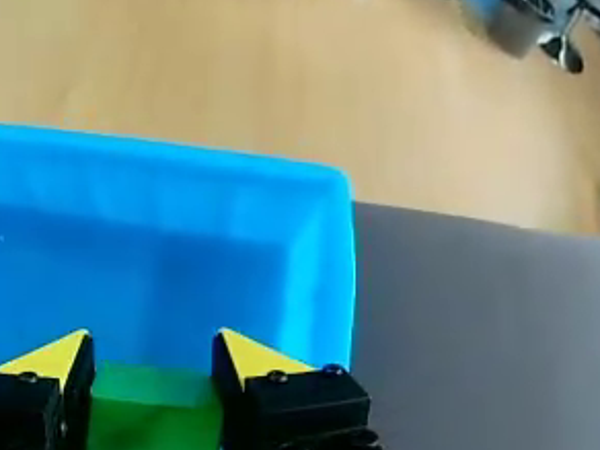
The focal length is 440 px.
- Now determine: pixel (261, 331) or pixel (253, 179), which is farther from the camera?
(A) pixel (261, 331)
(B) pixel (253, 179)
- A
- How far is pixel (181, 319) from where the picture was taken?
(A) 16.2 inches
(B) 8.2 inches
- B
- What distance is pixel (387, 368) from the camera at?
(A) 8.8 inches
(B) 13.4 inches
- A
- Distance from camera to pixel (206, 33) minus distance to pixel (237, 401): what is it?
(A) 78.4 inches
(B) 134.5 inches
(C) 45.7 inches
(D) 230.8 inches
- C
- Based on this photo, what's the distance between pixel (206, 33) and pixel (237, 401)?
(A) 53.1 inches
(B) 77.6 inches
- A
